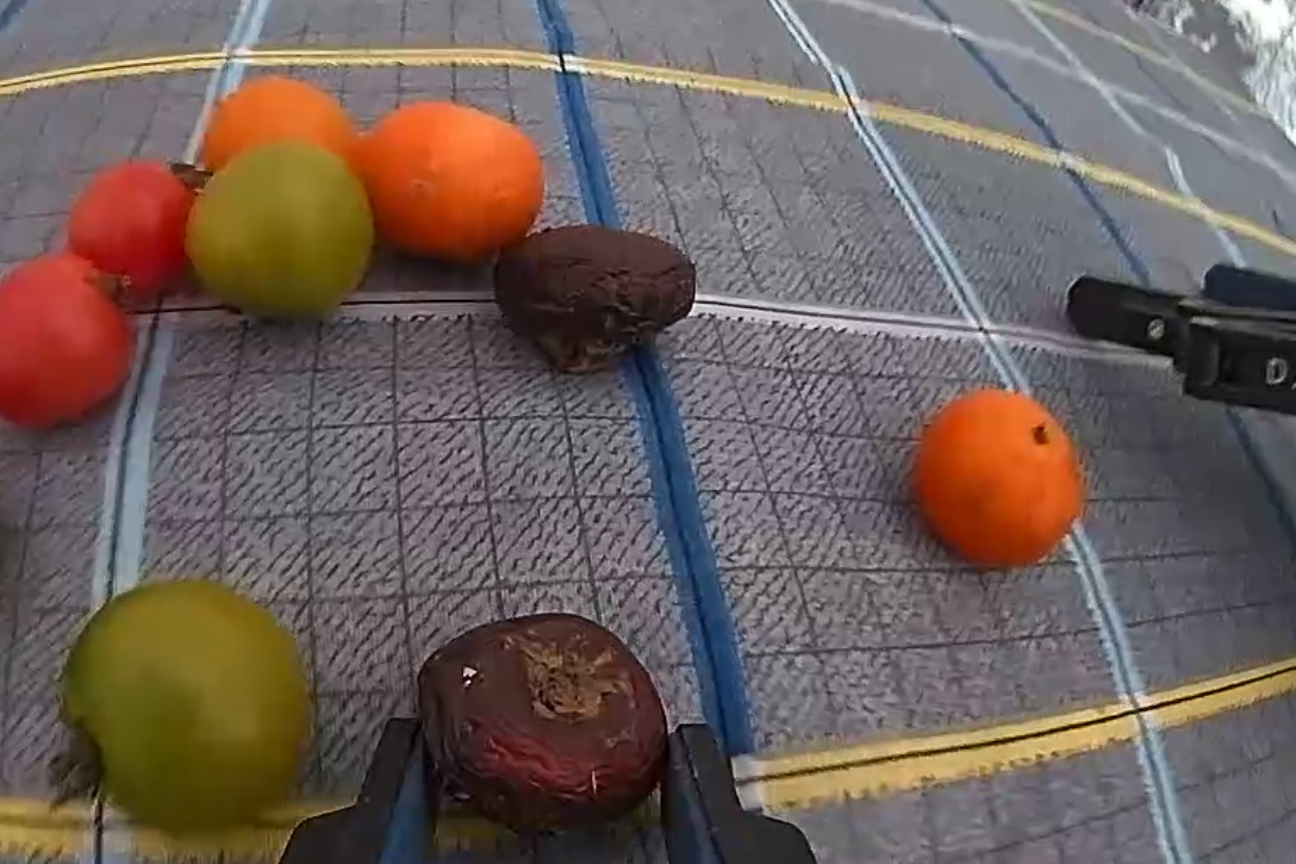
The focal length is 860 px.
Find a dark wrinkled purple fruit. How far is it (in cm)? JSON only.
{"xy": [543, 720], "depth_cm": 10.5}
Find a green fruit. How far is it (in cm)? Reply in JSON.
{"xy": [279, 227], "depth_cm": 15.1}
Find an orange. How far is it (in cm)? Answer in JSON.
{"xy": [995, 461], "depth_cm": 15.7}
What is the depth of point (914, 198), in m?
0.238
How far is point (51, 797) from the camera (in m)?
0.116
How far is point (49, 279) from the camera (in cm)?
13.5
